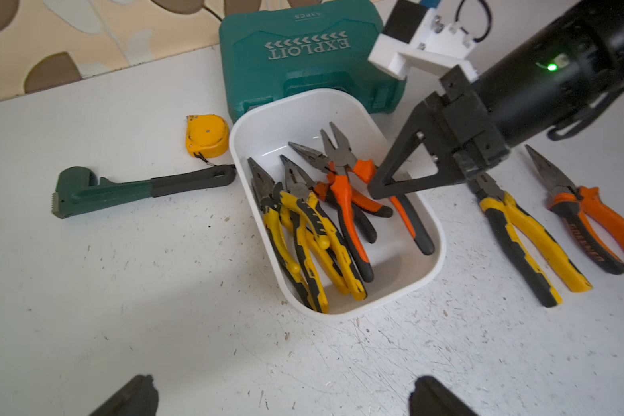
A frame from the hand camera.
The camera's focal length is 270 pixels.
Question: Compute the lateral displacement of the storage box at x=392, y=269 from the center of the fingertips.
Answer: Right 12.1 centimetres.

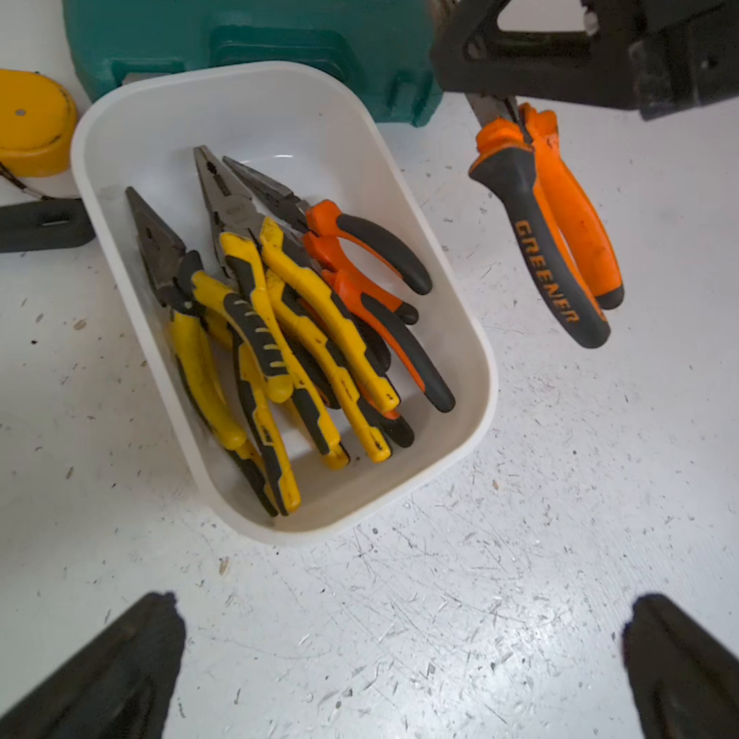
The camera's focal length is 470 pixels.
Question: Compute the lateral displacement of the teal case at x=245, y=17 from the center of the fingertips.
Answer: Left 10.4 centimetres.

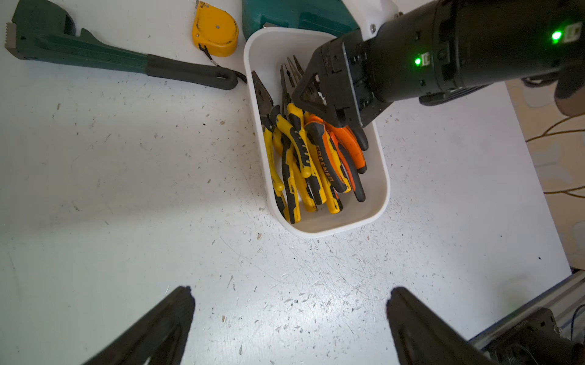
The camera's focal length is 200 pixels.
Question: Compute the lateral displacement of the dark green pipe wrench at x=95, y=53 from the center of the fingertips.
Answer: Left 22.0 centimetres.

